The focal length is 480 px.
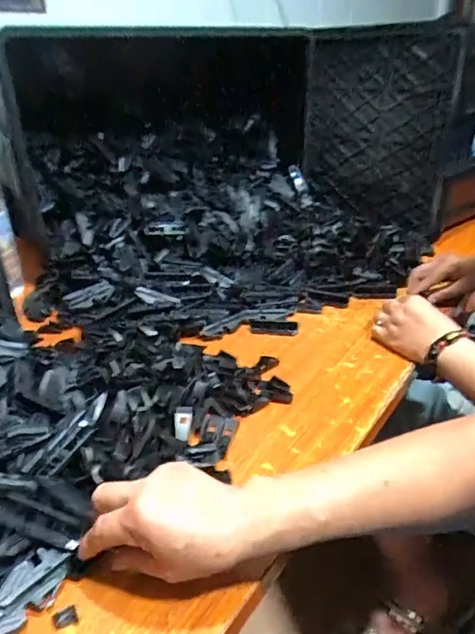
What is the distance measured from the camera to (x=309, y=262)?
0.888m

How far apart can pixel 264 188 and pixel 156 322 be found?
0.524 meters

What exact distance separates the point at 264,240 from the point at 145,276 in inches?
10.48

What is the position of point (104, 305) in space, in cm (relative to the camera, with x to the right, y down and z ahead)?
(-20.8, -1.7, 75.0)

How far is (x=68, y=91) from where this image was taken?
0.898 meters

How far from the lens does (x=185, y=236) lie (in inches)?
33.33

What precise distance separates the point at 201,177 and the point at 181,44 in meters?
0.256

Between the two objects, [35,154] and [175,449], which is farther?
[35,154]

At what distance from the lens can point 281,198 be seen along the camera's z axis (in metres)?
1.080

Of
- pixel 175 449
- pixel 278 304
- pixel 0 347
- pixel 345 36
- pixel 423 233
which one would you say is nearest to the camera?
pixel 175 449

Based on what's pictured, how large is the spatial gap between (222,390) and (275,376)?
0.081m

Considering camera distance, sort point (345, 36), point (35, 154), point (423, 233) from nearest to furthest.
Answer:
point (35, 154), point (423, 233), point (345, 36)

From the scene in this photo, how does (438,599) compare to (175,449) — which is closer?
(175,449)

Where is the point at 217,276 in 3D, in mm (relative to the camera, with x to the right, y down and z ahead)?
(-35, -72, 841)

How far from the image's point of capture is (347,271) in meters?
0.873

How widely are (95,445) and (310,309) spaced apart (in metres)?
0.424

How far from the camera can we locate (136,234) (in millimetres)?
833

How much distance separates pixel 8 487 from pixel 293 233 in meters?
0.701

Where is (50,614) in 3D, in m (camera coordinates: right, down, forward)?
(-0.141, 0.224, 0.362)

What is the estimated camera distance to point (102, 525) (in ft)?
1.174

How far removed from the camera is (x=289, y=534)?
1.118ft

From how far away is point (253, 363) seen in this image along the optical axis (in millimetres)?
653

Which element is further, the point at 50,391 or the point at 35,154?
the point at 35,154
